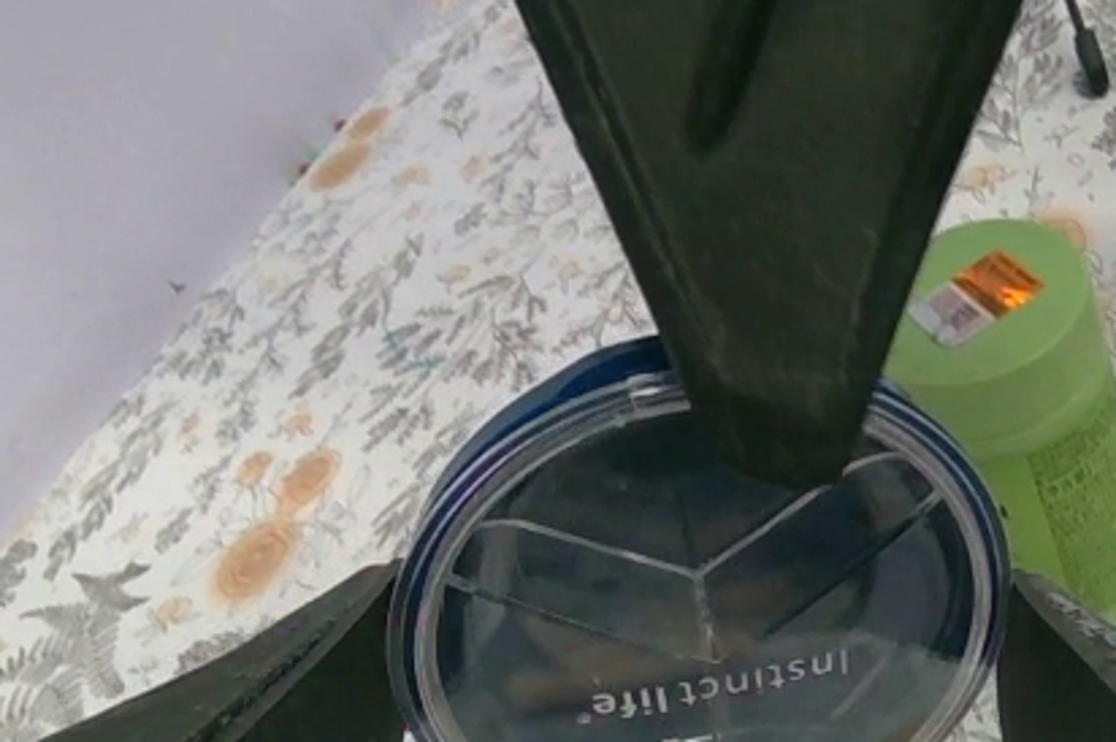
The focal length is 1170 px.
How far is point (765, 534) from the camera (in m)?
0.128
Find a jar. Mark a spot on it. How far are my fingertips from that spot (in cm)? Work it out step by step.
Where the fingertips would meet: at (700, 601), depth ≈ 14.9 cm
Jar: at (697, 605), depth ≈ 13.1 cm
Ahead = object depth − fingertip depth = 13.1 − 14.9 = -1.8 cm
Right of the fingertips ≈ 0.0 cm
Down from the fingertips ≈ -0.2 cm
Total distance = √(ahead² + right² + down²) = √((-1.8)² + 0.0² + (-0.2)²) = 1.8 cm
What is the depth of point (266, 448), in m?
0.516
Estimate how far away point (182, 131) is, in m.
0.649
